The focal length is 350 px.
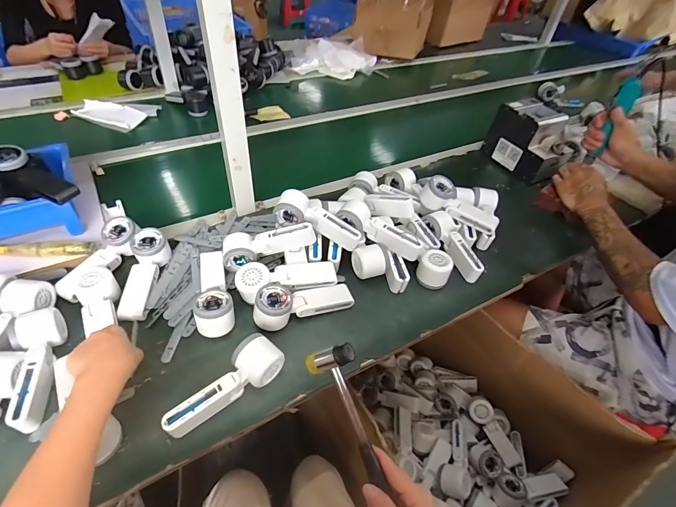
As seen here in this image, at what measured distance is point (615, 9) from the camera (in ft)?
6.280

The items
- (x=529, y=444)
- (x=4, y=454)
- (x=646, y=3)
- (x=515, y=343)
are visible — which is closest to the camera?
(x=4, y=454)

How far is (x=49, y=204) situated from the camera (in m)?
0.606

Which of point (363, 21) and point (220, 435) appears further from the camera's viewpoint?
point (363, 21)

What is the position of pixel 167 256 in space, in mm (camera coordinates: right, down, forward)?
(-310, 6, 633)

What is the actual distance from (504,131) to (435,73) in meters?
0.932

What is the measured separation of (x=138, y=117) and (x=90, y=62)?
444mm

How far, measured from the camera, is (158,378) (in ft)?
1.657

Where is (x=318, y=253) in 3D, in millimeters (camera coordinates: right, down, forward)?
(-37, 0, 652)

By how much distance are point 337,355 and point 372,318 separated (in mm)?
215

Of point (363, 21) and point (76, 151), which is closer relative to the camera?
point (76, 151)

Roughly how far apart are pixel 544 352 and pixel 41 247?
1070 mm

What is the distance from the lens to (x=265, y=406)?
19.53 inches

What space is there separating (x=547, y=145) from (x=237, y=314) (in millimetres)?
877

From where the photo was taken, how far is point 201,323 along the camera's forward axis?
546 mm

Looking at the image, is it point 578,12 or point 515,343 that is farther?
point 578,12

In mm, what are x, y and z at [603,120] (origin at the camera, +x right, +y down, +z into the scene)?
(606, -304, 837)

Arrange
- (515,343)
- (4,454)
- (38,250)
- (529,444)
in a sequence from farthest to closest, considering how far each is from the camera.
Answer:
(529,444) → (515,343) → (38,250) → (4,454)

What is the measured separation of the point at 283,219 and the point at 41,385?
1.399ft

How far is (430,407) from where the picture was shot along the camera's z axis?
3.100 ft

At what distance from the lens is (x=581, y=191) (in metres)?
0.821

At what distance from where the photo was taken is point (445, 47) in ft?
5.984

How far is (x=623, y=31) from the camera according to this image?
6.571 ft
